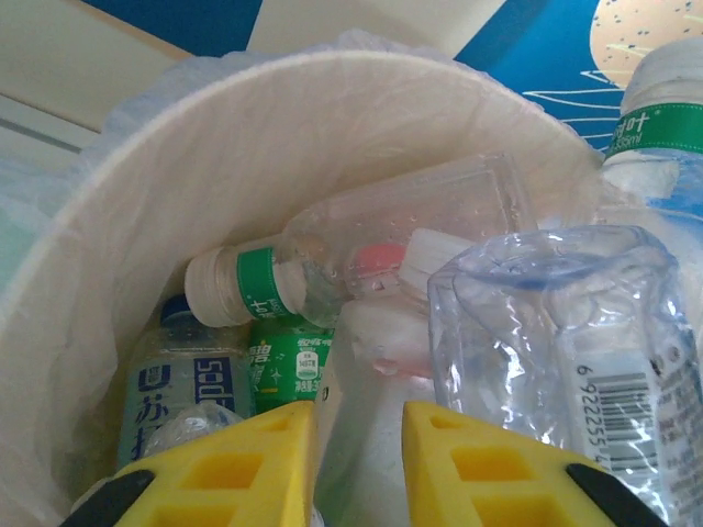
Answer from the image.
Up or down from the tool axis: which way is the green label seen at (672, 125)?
Up.
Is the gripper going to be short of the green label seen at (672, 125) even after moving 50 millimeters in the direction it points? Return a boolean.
True
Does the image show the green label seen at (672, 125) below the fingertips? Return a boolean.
False.
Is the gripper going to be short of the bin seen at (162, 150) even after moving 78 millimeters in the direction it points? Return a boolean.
False
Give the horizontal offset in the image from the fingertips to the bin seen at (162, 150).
Left 0.048 meters.
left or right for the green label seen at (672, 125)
Right.
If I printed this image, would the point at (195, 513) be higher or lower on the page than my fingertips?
Lower.
